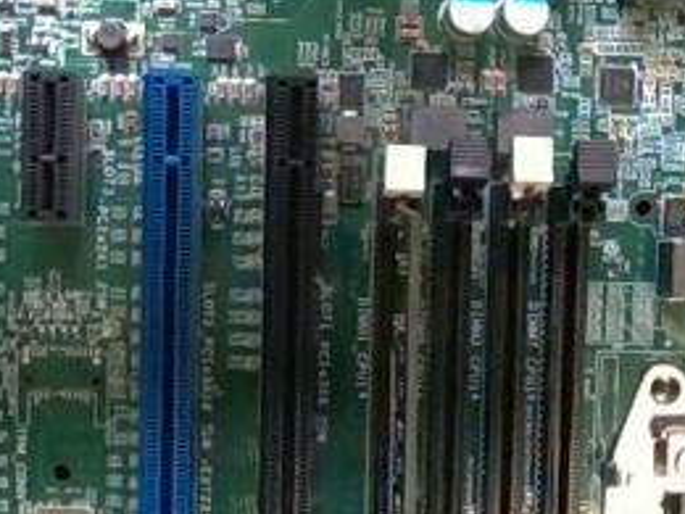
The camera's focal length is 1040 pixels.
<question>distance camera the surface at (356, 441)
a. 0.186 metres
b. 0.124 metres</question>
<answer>a.</answer>
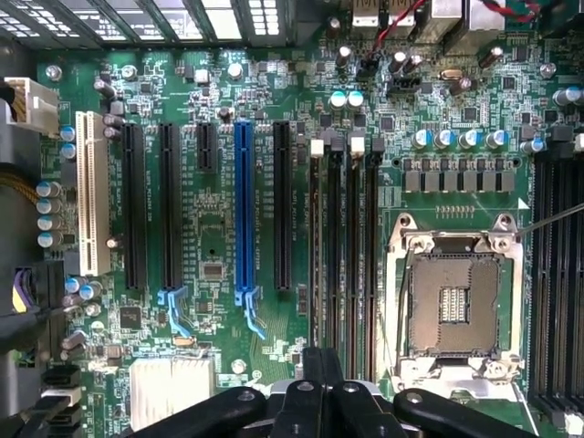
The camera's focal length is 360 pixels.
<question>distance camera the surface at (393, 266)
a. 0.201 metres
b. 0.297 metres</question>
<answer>a.</answer>
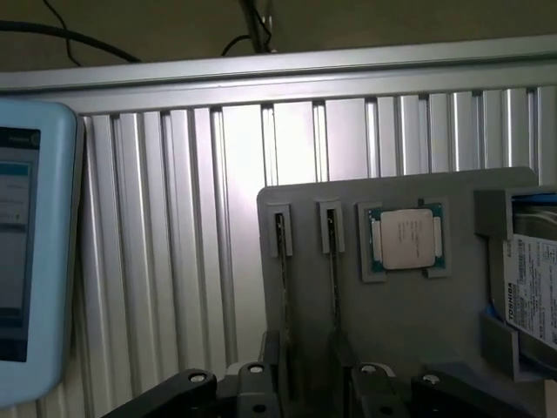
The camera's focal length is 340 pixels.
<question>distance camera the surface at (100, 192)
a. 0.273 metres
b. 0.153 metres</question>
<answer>a.</answer>
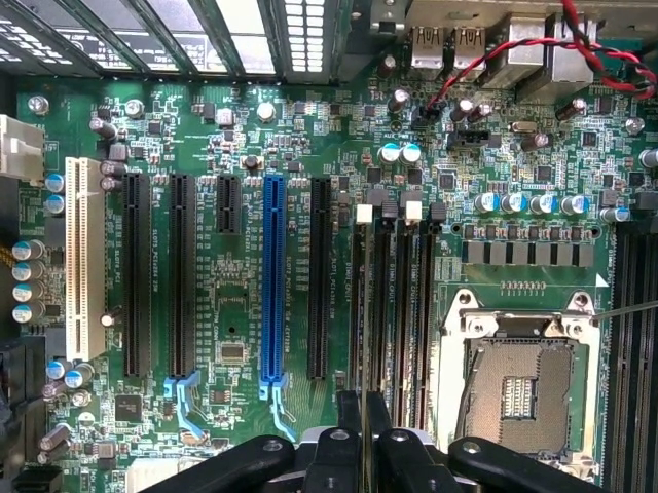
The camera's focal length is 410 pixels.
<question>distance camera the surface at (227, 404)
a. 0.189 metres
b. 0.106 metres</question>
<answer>a.</answer>
